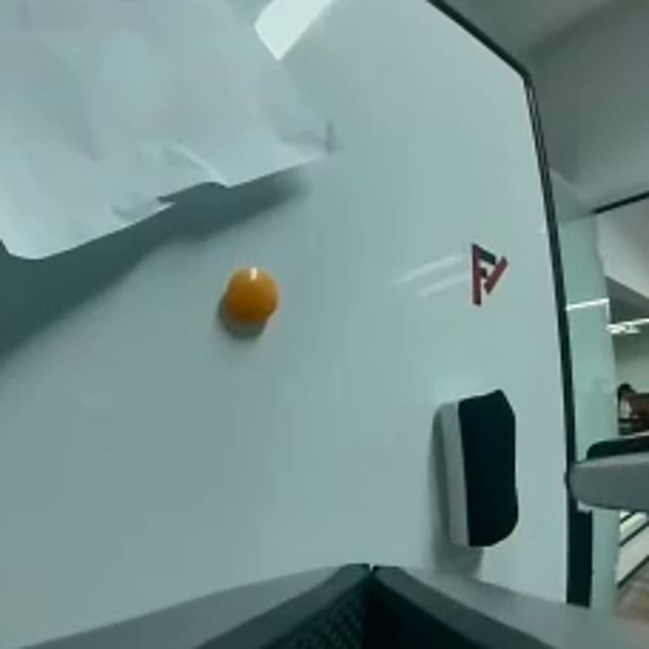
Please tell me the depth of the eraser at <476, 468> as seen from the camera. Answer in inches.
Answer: 11.8 in.
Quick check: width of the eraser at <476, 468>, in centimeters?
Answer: 5.6 cm.
